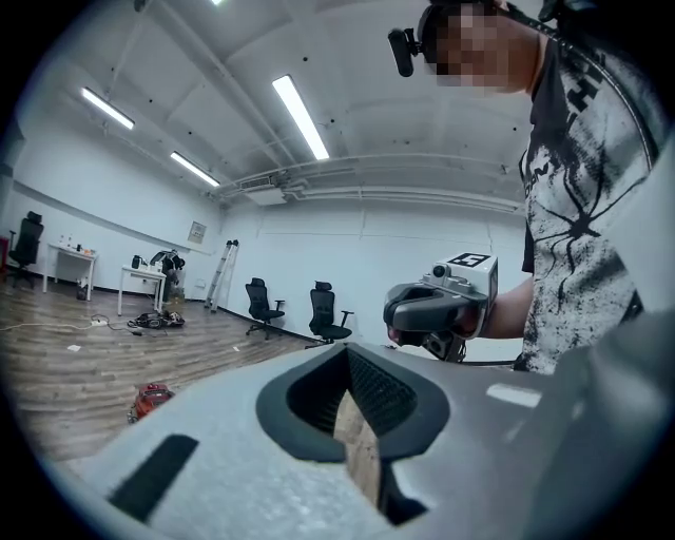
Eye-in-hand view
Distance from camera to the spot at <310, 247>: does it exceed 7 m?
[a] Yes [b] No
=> [b] No
